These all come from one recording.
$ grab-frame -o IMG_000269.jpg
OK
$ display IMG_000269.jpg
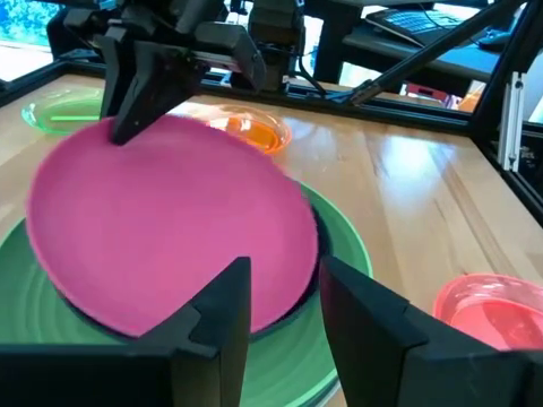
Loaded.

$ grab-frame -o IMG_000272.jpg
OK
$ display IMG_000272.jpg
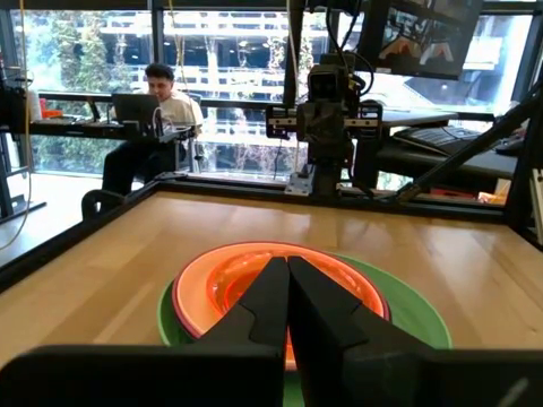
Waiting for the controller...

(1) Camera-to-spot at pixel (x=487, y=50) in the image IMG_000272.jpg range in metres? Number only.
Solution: 2.712
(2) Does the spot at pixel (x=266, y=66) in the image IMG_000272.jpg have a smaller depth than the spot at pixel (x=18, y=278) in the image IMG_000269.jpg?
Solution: No.
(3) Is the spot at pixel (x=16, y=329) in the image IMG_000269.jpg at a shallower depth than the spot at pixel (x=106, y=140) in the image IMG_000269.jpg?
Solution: Yes.
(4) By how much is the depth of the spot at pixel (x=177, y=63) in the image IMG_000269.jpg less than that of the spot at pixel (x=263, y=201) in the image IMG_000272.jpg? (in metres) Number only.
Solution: 0.501
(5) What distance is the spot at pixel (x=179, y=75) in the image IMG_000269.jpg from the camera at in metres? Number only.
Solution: 0.278
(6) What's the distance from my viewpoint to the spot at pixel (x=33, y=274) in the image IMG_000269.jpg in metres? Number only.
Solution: 0.240
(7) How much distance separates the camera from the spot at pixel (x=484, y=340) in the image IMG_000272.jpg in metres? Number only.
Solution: 0.387
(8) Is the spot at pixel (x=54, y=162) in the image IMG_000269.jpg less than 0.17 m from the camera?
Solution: No.
